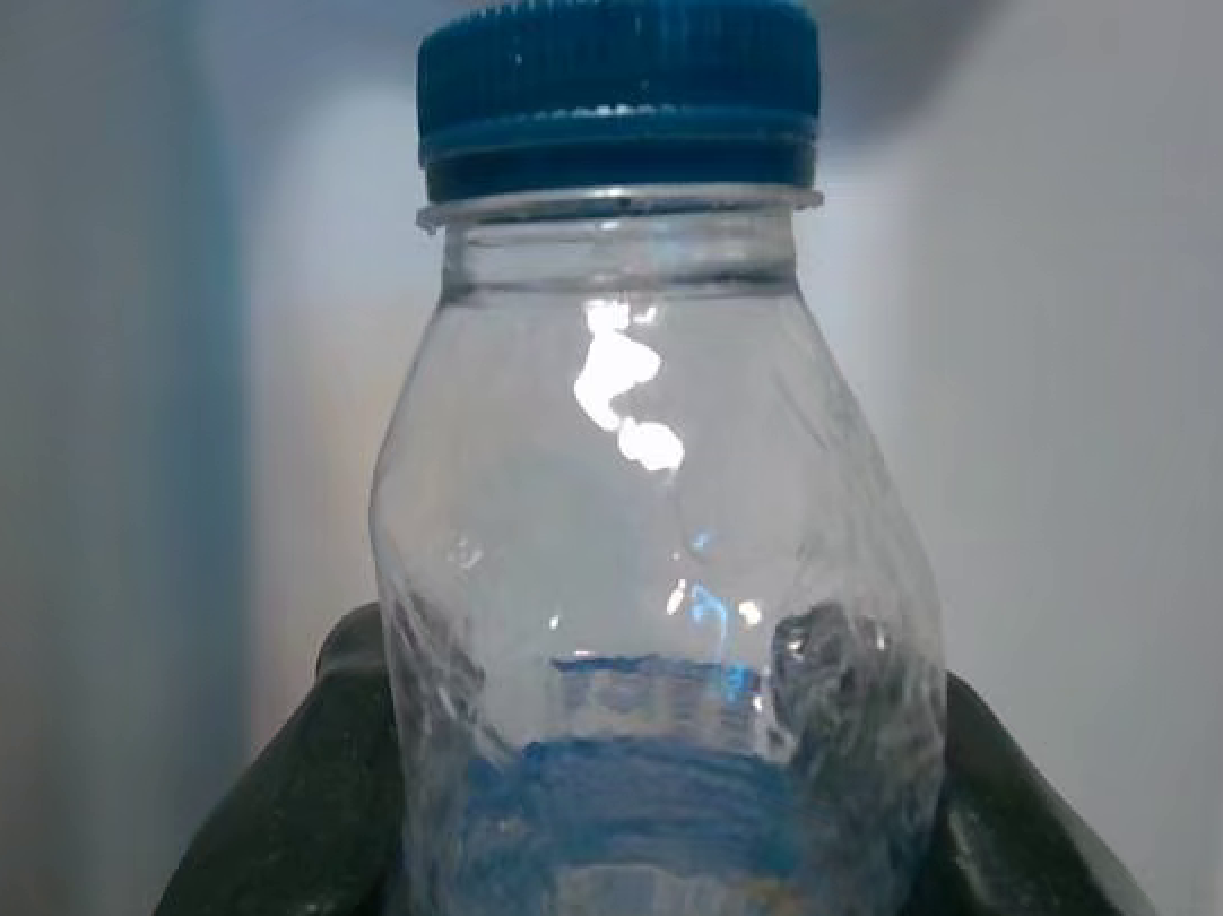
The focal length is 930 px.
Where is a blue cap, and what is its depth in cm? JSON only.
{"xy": [618, 93], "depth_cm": 5.7}
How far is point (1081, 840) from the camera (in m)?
0.061
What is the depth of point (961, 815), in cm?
6.2
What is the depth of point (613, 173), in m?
0.060
